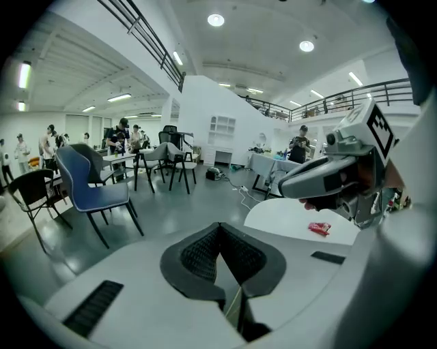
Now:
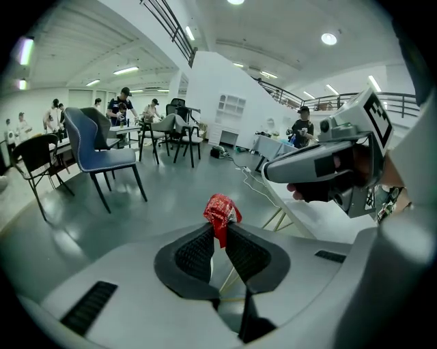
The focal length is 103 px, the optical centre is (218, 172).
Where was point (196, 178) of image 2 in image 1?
[192, 206]
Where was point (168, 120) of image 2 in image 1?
[161, 149]
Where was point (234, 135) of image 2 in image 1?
[228, 154]
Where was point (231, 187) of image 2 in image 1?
[229, 210]
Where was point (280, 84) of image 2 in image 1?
[267, 98]
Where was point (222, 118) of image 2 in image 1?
[215, 139]
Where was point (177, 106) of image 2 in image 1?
[170, 133]
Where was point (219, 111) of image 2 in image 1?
[211, 132]
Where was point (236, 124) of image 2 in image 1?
[229, 143]
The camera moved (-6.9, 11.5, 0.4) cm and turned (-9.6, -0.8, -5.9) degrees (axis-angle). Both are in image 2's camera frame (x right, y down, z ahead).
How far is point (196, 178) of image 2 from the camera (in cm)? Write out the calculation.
Match in image 1: (192, 206)
Lens distortion: small
Without the rotation = (192, 206) rotated by (9.6, 0.8, 5.9) degrees = (192, 185)
Disparity in y = 185 - 178 = 7 px, too small to triangulate
Depth by eye ≈ 153.3 cm
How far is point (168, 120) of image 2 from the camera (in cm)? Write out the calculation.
Match in image 1: (161, 149)
Lens distortion: too large to triangulate
Depth by eye ≈ 149.8 cm
